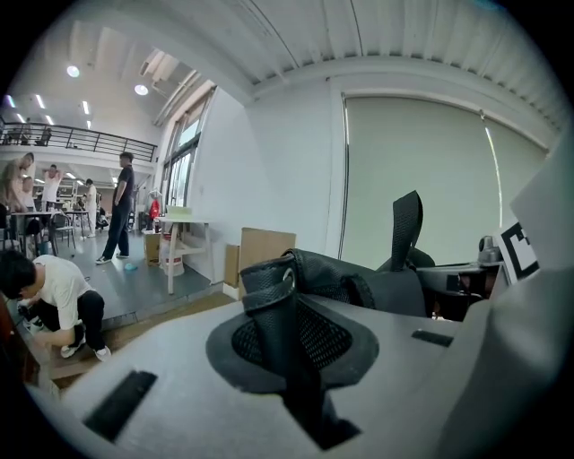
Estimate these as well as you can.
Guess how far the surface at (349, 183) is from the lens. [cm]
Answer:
about 114.6 centimeters
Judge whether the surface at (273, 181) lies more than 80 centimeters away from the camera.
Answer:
yes
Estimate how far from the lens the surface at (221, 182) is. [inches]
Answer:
about 63.8 inches
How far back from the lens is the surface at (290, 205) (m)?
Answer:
about 1.196 meters
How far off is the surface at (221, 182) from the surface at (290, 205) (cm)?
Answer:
about 107.0 centimeters
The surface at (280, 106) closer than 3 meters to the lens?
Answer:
yes
